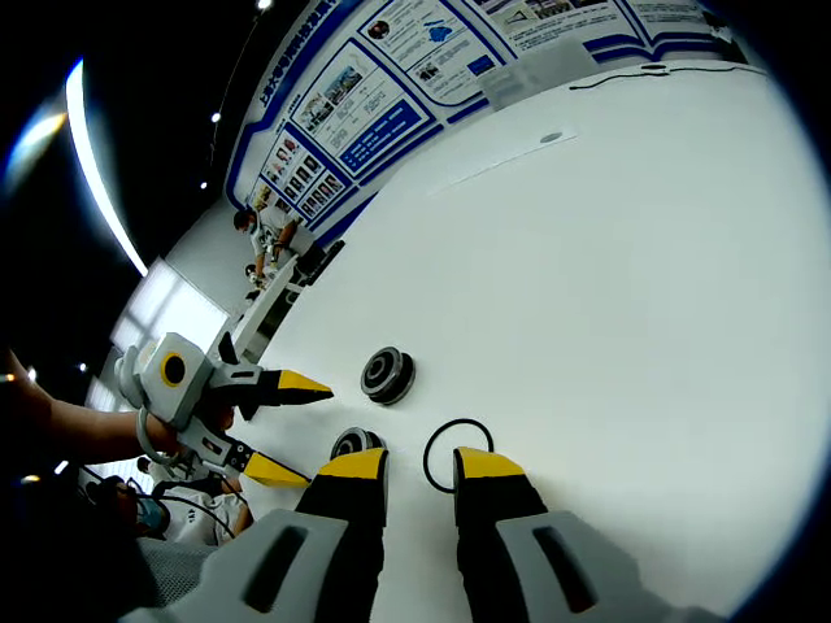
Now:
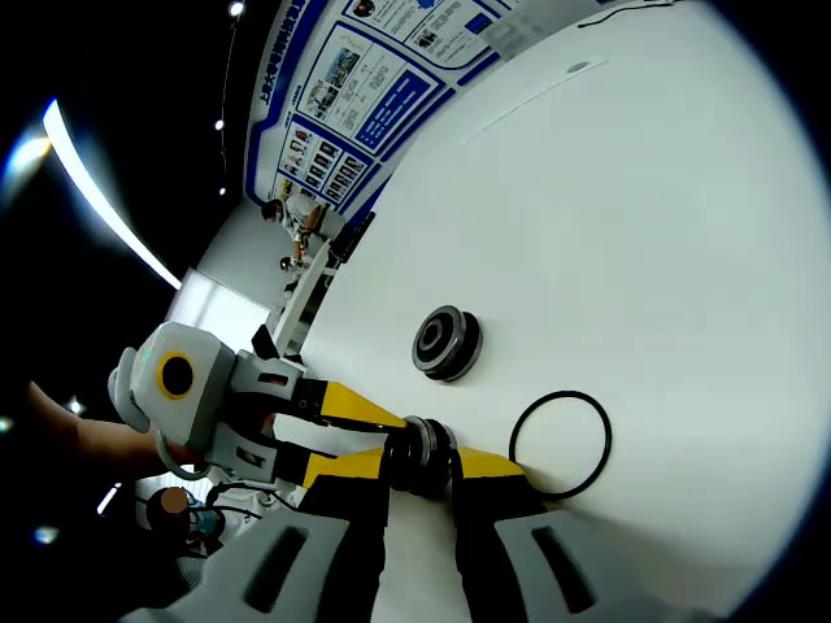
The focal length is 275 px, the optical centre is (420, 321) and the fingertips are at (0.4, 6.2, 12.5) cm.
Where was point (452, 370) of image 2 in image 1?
[389, 396]
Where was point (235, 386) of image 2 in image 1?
[213, 383]
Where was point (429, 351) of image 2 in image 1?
[373, 380]
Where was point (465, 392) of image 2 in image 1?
[397, 414]
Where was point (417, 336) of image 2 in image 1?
[365, 368]
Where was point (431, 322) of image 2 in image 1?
[377, 358]
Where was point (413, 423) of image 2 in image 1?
[356, 434]
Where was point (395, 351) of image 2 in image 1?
[346, 373]
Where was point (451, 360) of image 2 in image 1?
[388, 389]
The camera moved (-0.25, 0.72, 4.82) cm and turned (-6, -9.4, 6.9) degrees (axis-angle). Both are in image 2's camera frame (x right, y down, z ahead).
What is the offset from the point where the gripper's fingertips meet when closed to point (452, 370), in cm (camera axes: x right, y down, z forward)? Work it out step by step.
In image 1: (389, 396)
Lens distortion: too large to triangulate
Estimated depth ≈ 14.5 cm
Right of the camera = (x − centre x) × depth / focal length = (452 − 420) × 14.5 / 275 = 1.7 cm
Down from the camera = (y − centre y) × depth / focal length = (370 − 321) × 14.5 / 275 = 2.6 cm
Offset = (right, down, depth) − fingertips = (1.7, 2.6, 14.5) − (0.4, 6.2, 12.5) = (1.3, -3.6, 2.0) cm
If I closed now, would that point be between the fingertips? no
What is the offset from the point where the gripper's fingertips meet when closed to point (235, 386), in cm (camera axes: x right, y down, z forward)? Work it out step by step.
In image 1: (213, 383)
Lens distortion: too large to triangulate
Estimated depth ≈ 14.3 cm
Right of the camera ≈ -11.8 cm
Down from the camera ≈ 4.1 cm
Offset = (right, down, depth) − fingertips = (-11.8, 4.1, 14.3) − (0.4, 6.2, 12.5) = (-12.2, -2.1, 1.8) cm
If I closed now, would that point be between the fingertips? no
